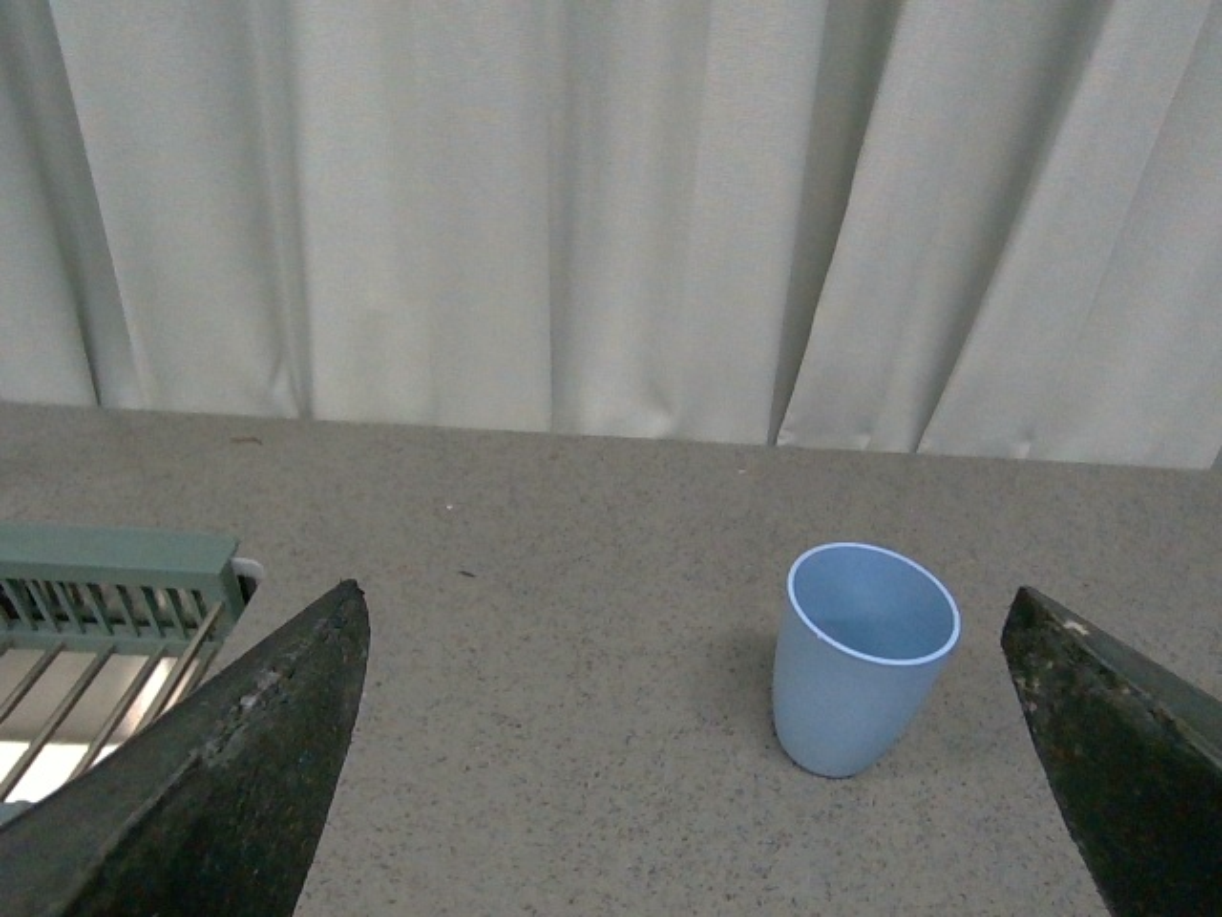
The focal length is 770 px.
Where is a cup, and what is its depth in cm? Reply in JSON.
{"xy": [863, 661], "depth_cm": 32.5}
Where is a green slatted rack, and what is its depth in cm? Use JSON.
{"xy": [115, 583], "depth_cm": 49.0}
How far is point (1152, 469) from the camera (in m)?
0.67
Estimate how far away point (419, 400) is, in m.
0.65
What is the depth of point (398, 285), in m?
0.59
